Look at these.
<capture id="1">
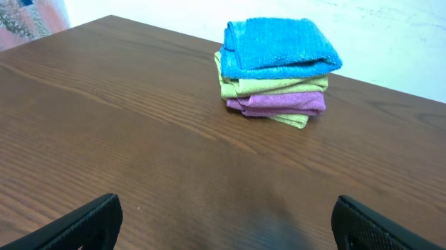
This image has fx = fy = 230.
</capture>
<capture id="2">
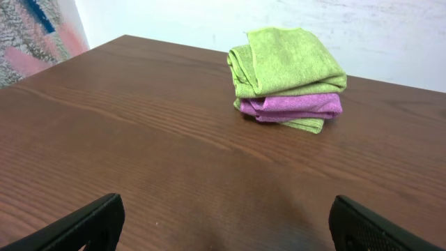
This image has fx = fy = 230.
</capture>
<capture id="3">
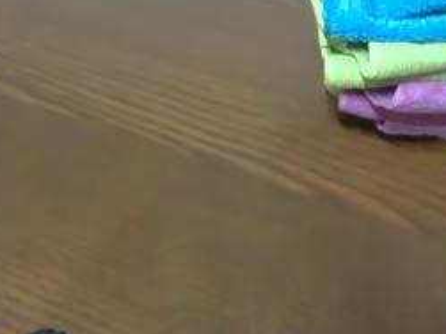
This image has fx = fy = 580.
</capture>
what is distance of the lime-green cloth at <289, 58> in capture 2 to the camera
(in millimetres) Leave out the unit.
327

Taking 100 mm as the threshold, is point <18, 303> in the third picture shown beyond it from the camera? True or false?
true

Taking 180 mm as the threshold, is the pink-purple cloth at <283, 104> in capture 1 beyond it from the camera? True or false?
true

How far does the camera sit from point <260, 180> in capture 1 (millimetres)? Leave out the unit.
295

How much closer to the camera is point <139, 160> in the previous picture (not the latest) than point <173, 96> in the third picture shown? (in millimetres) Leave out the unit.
97

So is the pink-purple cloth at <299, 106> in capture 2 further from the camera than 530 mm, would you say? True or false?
false

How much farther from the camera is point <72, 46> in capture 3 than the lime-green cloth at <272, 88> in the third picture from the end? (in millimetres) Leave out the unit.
123

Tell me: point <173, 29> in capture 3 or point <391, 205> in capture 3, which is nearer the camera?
point <391, 205> in capture 3

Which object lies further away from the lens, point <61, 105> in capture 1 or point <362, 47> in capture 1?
point <362, 47> in capture 1

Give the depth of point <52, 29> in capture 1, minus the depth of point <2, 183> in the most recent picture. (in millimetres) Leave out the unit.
422

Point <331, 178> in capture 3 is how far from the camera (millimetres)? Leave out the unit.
346

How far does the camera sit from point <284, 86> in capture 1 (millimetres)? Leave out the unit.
332

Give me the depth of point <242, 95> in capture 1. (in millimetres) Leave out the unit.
339

